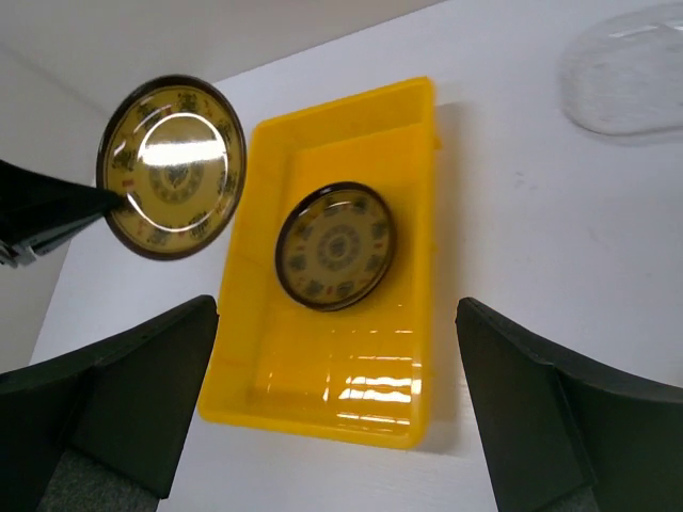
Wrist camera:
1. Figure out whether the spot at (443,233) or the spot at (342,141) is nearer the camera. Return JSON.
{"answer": "spot at (443,233)"}
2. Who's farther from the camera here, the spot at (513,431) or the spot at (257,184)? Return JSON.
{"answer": "spot at (257,184)"}
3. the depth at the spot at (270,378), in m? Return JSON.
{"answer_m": 0.478}
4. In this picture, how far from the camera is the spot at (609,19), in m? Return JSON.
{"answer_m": 0.439}
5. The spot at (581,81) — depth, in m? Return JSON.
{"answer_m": 0.430}
